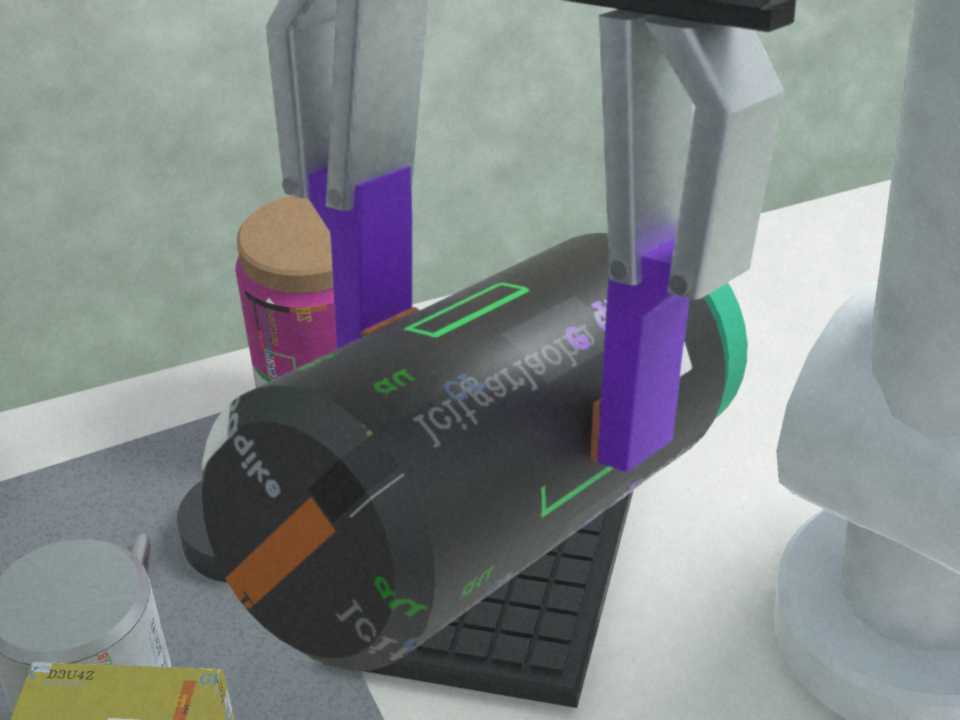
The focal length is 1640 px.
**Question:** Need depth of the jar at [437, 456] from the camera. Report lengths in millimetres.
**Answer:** 346 millimeters

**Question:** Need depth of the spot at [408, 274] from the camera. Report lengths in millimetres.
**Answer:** 426 millimeters

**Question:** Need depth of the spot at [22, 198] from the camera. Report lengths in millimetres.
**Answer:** 1223 millimeters

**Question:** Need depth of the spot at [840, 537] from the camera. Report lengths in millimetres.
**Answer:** 830 millimeters

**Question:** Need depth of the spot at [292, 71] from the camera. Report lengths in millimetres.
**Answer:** 399 millimeters

